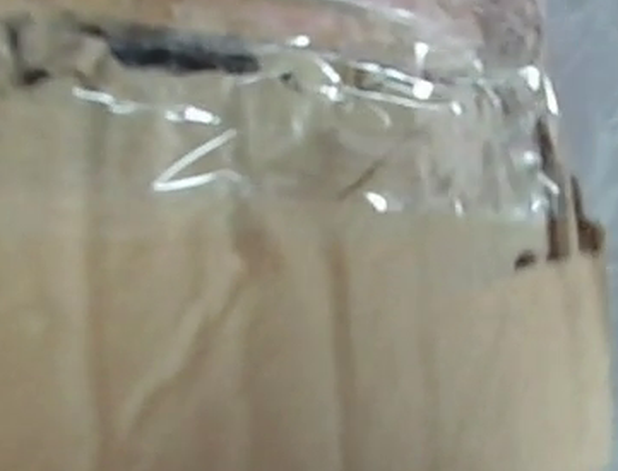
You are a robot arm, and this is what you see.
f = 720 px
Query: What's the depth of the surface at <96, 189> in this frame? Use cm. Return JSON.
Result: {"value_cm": 9.0}
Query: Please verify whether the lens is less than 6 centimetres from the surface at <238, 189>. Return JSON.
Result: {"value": false}
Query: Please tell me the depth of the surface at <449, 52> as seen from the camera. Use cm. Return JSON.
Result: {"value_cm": 11.3}
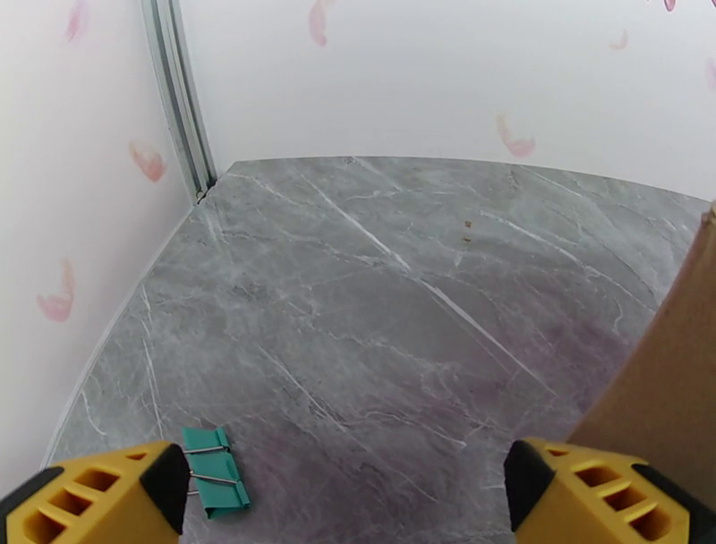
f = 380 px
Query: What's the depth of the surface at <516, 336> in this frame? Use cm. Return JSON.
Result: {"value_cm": 23.2}
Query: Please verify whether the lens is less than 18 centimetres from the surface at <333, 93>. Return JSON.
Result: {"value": false}
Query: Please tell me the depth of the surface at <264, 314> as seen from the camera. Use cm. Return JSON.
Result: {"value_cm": 26.5}
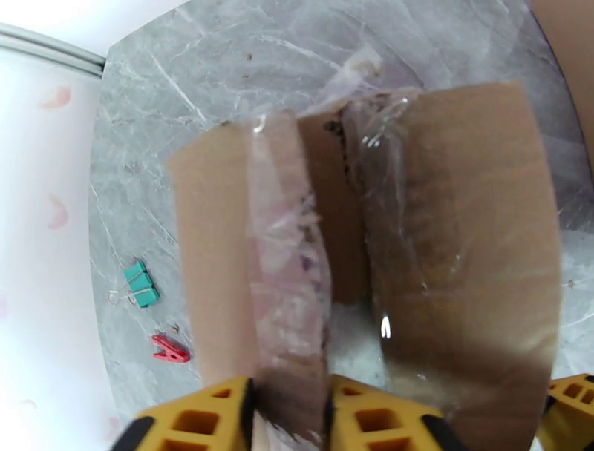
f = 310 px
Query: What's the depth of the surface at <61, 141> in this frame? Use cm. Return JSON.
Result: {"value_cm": 38.7}
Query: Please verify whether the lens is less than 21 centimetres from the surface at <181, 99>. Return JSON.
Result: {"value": false}
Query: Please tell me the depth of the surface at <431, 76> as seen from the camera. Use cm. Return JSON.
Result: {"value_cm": 22.0}
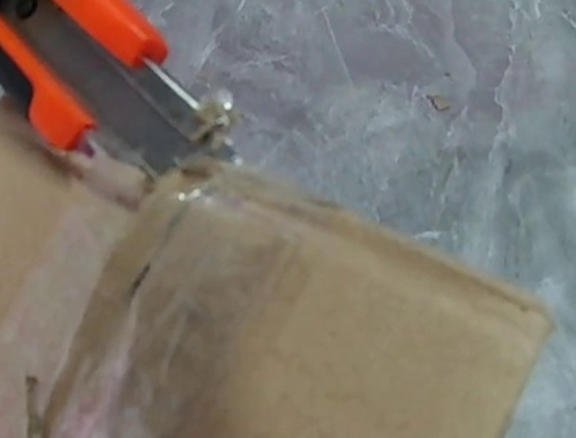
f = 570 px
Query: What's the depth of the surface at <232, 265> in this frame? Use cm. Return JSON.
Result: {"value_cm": 8.8}
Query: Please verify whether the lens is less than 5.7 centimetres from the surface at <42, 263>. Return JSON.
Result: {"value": false}
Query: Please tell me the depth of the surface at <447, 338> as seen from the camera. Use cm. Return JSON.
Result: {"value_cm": 7.5}
